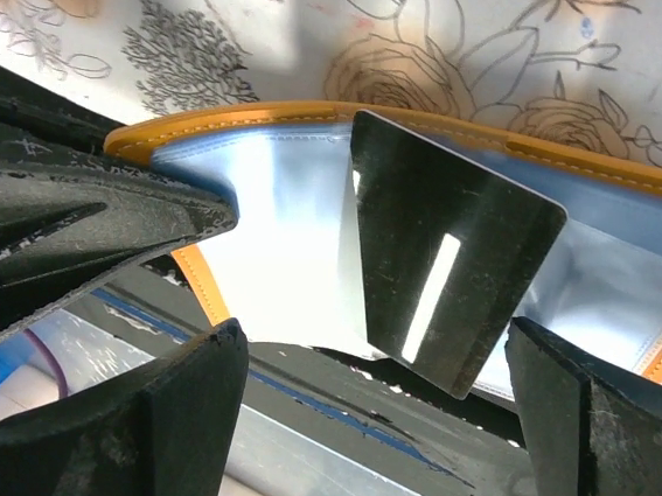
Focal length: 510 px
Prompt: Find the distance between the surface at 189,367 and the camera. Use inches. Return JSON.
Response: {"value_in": 4.3}

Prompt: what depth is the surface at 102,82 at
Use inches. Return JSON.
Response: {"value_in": 7.0}

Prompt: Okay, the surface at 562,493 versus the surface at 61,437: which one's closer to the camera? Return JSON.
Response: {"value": "surface at 61,437"}

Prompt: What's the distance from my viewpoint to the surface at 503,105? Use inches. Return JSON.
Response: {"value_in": 4.3}

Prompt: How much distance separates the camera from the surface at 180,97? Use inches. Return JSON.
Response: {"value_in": 6.5}

